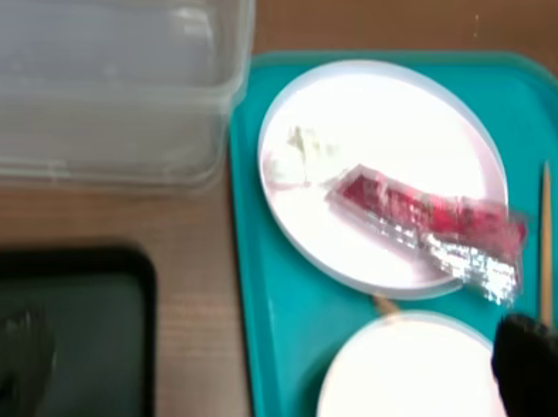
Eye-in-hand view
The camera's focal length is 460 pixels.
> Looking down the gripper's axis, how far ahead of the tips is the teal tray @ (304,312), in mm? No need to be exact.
about 153 millimeters
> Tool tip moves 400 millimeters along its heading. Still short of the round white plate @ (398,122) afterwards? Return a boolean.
false
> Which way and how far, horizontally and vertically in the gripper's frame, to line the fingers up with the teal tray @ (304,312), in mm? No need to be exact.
right by 19 millimeters / down by 143 millimeters
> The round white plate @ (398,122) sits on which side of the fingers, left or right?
right
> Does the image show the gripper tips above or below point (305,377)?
above
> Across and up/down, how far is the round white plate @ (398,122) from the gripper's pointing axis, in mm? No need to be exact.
right by 99 millimeters / down by 61 millimeters
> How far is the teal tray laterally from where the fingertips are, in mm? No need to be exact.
right by 19 millimeters
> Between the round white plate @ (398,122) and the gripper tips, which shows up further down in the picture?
the gripper tips
